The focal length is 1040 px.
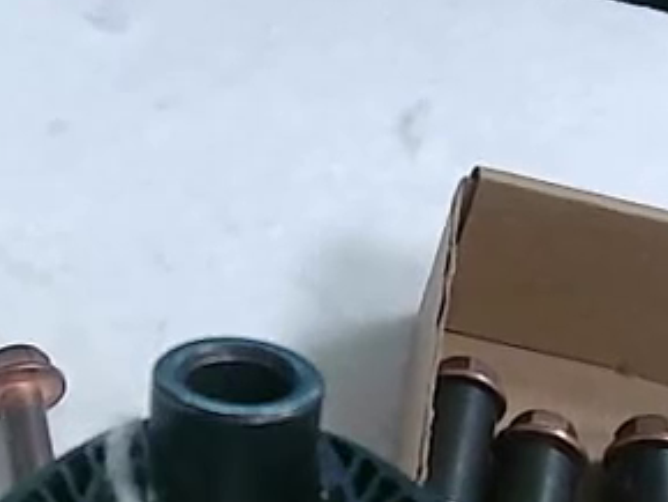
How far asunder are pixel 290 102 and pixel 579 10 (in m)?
0.136

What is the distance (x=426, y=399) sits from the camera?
0.629 feet

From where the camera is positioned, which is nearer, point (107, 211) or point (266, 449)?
point (266, 449)

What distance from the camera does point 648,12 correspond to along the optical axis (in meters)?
0.409

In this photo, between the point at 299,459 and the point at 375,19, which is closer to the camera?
the point at 299,459

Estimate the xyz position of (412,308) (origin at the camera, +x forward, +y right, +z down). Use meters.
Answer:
(0.269, 0.020, 0.015)

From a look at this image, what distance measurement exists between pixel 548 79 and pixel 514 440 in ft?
0.568

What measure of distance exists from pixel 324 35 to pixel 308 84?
0.030 m

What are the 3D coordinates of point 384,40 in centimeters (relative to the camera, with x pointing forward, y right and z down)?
(36.3, 1.7, -7.2)

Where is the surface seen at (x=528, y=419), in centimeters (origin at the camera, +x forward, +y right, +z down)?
(22.5, 4.1, 3.6)

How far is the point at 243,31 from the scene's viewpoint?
1.156 feet

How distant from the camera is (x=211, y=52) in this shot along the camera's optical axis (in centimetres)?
34.0

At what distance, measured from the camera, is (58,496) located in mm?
114

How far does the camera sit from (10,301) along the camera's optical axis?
0.240 m

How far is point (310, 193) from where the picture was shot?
0.971 ft

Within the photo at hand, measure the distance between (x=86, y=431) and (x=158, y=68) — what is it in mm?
146

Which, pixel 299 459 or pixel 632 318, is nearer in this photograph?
pixel 299 459

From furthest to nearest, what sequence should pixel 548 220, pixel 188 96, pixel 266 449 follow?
pixel 188 96 > pixel 548 220 > pixel 266 449

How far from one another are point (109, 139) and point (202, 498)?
0.196m

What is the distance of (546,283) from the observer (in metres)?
0.248

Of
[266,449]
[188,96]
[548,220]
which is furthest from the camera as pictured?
[188,96]

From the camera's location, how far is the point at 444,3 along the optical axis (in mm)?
389

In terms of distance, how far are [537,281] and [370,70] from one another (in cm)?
12.5
